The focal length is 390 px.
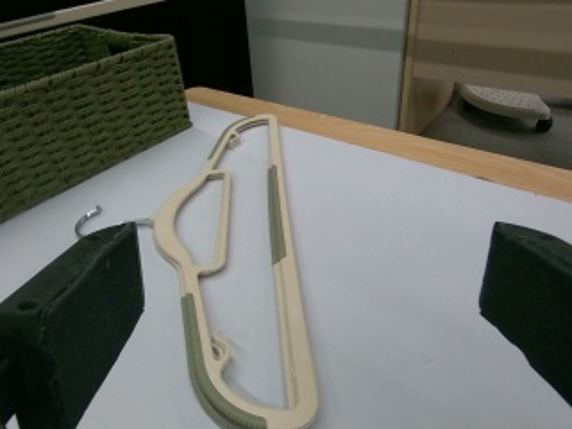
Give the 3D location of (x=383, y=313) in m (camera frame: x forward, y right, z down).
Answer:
(0.275, 0.068, 0.070)

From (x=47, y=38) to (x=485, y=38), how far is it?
4.052 ft

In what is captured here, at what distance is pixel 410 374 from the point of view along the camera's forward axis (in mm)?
238

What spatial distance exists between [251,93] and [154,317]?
5.124ft

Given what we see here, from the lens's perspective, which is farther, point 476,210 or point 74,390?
point 476,210

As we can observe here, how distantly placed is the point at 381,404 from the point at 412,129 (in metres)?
1.569

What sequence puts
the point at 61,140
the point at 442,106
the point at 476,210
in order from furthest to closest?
the point at 442,106, the point at 61,140, the point at 476,210

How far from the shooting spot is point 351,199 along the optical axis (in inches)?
15.07

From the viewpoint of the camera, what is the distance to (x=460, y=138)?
5.498 feet

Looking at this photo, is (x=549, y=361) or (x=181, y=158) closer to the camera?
(x=549, y=361)

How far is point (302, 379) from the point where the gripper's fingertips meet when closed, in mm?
151

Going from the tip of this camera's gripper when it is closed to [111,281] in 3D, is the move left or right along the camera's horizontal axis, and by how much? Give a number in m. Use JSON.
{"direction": "left", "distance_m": 0.042}

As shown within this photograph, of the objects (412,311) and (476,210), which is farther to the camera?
(476,210)

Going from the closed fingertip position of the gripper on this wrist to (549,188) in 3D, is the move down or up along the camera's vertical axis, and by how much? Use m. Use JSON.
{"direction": "up", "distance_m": 0.033}

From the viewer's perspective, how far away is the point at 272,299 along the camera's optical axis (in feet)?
0.963

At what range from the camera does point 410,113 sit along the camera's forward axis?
1555 millimetres

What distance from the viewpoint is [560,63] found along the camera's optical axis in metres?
1.164

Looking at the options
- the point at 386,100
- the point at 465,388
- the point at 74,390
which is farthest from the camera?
the point at 386,100

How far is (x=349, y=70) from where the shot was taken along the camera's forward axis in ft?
5.051

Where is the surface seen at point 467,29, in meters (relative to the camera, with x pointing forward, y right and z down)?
(1.259, 0.585, -0.598)

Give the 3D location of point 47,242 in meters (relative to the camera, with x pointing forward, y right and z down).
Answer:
(0.368, -0.231, 0.027)

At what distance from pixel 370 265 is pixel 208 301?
0.131 meters

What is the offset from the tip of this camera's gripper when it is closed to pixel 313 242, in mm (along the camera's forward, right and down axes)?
(227, 18, 18)

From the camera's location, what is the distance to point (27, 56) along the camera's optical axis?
0.574 metres

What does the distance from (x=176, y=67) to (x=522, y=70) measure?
118.0 cm

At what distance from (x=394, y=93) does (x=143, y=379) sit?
4.794 ft

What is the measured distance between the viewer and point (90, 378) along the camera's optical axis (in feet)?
0.232
